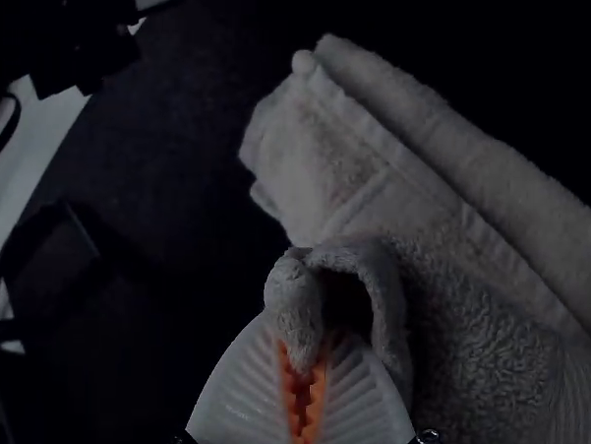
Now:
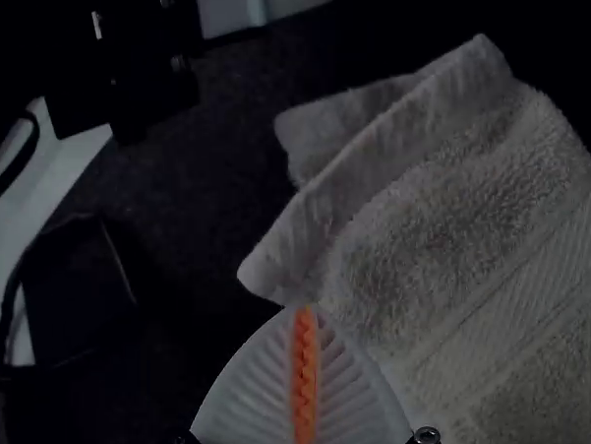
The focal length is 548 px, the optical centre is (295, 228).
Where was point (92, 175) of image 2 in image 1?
[55, 169]
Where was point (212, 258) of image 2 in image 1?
[161, 213]
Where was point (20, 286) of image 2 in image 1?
[2, 282]
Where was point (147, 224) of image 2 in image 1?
[105, 199]
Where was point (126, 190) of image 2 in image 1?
[85, 174]
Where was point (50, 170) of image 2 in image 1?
[18, 174]
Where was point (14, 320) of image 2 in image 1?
[0, 313]
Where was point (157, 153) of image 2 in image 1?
[108, 138]
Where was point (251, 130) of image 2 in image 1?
[183, 104]
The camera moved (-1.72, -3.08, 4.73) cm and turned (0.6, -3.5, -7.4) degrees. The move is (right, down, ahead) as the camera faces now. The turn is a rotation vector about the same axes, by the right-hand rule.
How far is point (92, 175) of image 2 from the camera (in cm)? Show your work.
Match in image 1: (55, 169)
Lens distortion: too large to triangulate
Estimated depth ≈ 39.6 cm
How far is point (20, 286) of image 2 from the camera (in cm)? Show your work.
Match in image 1: (2, 282)
Lens distortion: too large to triangulate
Estimated depth ≈ 42.3 cm
